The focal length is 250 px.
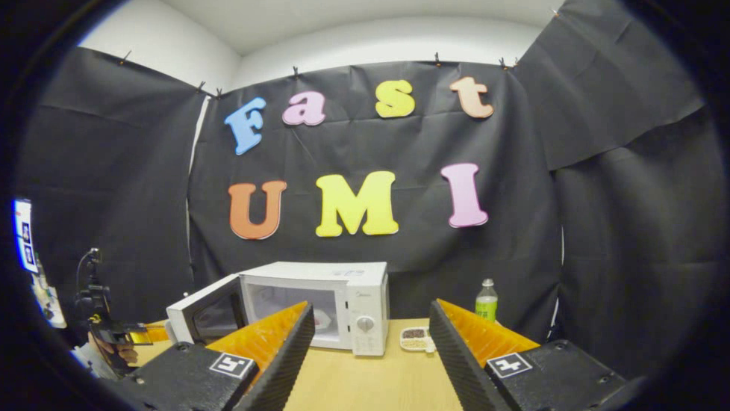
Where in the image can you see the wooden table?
[362,400]

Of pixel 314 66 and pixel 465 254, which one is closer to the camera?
pixel 465 254

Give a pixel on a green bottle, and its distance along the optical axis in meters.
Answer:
(486, 299), 0.544 meters

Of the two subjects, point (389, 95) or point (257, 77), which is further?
point (257, 77)

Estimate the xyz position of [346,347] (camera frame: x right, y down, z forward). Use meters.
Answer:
(-0.051, 0.447, 0.550)

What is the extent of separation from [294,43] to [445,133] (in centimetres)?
135.3

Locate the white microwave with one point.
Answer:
(332, 295)

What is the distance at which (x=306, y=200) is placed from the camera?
1.000 m

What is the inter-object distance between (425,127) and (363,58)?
2.181ft

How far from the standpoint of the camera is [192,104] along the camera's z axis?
3.126 ft

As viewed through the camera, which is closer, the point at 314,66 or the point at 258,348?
the point at 258,348

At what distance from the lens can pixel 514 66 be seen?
91.2 centimetres

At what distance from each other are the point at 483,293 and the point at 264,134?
3.799 ft

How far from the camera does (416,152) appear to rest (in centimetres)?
96.9

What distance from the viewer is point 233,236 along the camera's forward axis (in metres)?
0.955

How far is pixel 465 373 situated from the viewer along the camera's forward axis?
0.071 metres

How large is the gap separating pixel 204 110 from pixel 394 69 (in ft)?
3.531

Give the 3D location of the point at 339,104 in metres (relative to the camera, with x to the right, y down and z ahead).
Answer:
(-0.123, -0.554, 1.051)

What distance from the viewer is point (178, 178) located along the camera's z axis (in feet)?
2.954

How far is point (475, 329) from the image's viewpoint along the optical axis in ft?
0.330

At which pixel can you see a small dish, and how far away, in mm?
(415, 338), 605 mm
